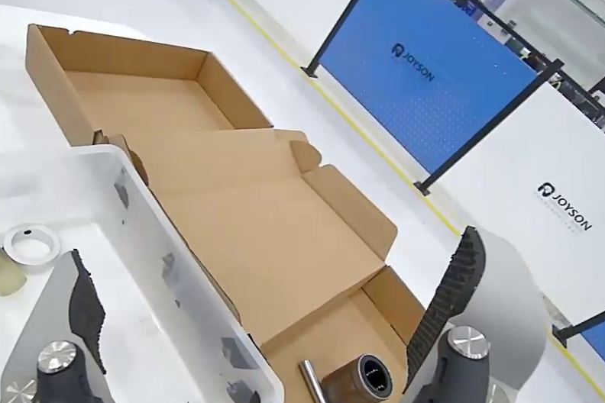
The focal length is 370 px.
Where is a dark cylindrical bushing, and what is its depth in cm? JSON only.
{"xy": [361, 383], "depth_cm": 38.4}
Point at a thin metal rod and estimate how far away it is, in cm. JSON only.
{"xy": [307, 369], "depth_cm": 43.2}
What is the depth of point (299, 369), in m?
0.439
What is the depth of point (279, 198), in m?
0.550
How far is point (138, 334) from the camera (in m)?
0.368
